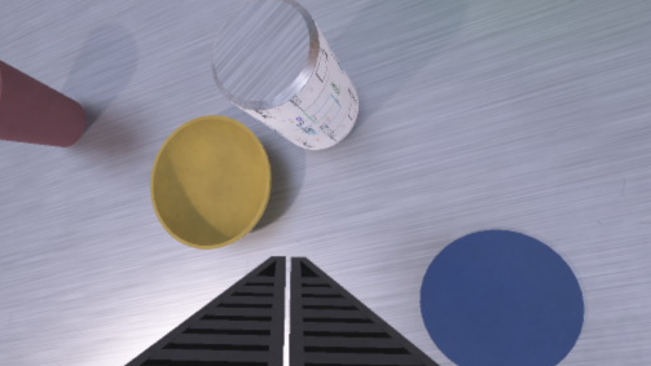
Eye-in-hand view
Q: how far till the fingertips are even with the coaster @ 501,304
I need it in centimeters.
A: 15.8 centimeters
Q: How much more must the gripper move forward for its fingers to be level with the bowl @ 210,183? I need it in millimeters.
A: 269 millimeters
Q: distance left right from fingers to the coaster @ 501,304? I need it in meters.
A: right: 0.145 meters
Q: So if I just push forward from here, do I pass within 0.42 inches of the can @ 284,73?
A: nope
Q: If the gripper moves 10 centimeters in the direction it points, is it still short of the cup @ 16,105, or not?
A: yep
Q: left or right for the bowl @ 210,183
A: left
